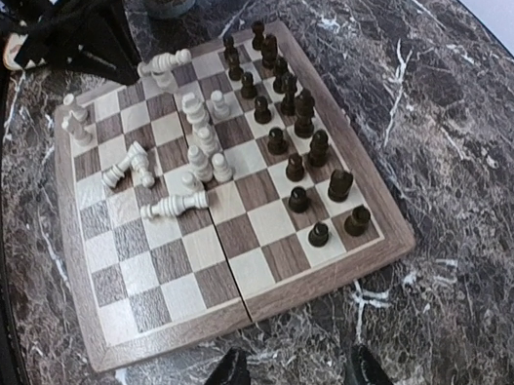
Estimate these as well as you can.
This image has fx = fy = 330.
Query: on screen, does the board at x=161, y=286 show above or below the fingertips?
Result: Above
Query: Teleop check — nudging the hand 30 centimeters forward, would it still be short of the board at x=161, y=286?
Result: No
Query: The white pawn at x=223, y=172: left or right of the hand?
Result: Left
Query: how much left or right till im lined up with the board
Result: Left by 10.6 centimeters
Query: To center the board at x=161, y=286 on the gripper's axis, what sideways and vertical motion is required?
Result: Left by 10.6 centimeters, down by 8.3 centimeters
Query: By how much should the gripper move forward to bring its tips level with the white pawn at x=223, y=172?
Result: 18.6 centimeters
